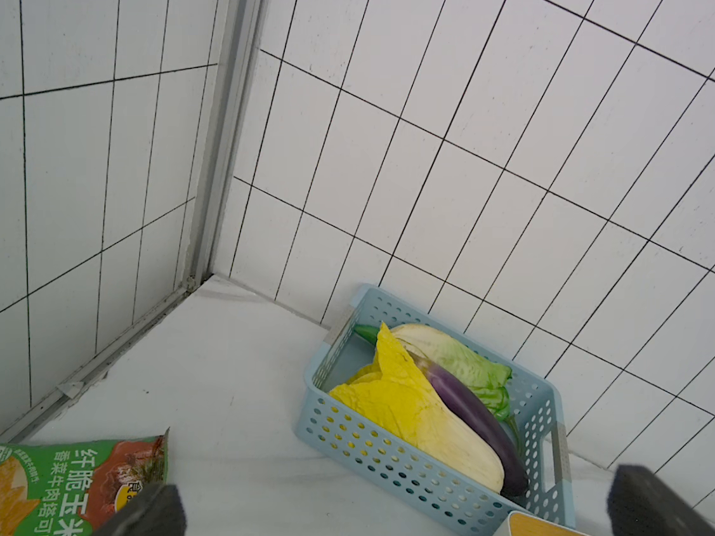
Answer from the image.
Query: Would you say the spot at pixel (0, 212) lies more than 0.8 m from where the camera is? Return a boolean.
Result: false
Query: the depth at the spot at pixel (7, 481)? I need it in metres.
Result: about 0.324 m
Query: Checking: how far is the spot at pixel (262, 282) from my camera right now? I need it in metres.
Result: about 0.633 m
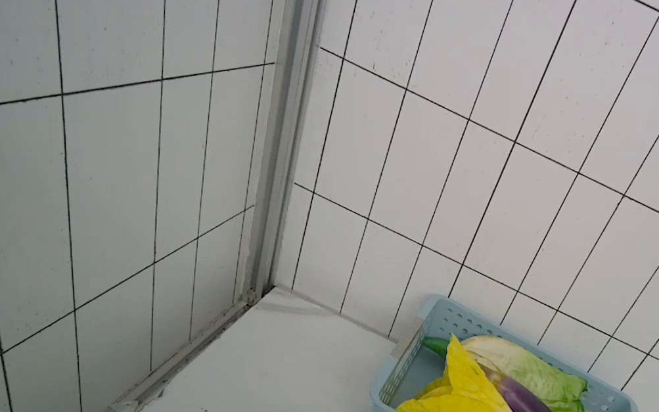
Query: Would you say the spot at pixel (0, 147) lies more than 0.7 m from where the camera is? Return a boolean.
Result: false
Query: the depth at the spot at pixel (81, 95)? I need it in metres.
Result: about 0.353 m
Query: Checking: how far is the spot at pixel (603, 27) from my camera right now? I need it in metres.
Result: about 0.407 m
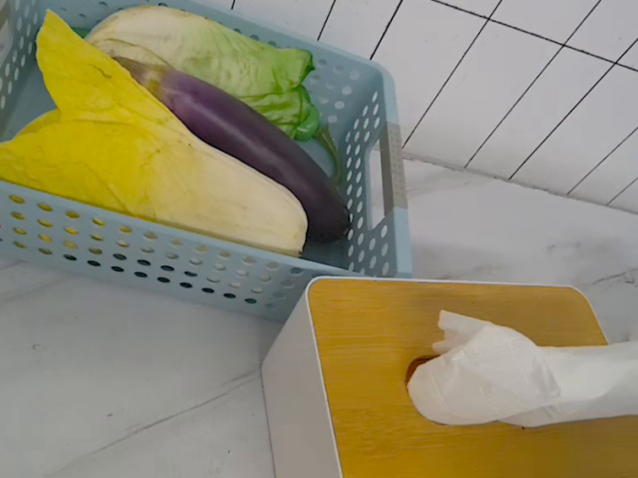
Query: Would you say the spot at pixel (229, 171) lies more than 0.2 m from where the camera is? Return a boolean.
Result: true
Query: the depth at the spot at pixel (362, 323)? I need it in metres.
Result: about 0.318 m
Query: Checking: how far is the spot at pixel (420, 139) from my camera right now? I need it in metres.
Result: about 0.574 m
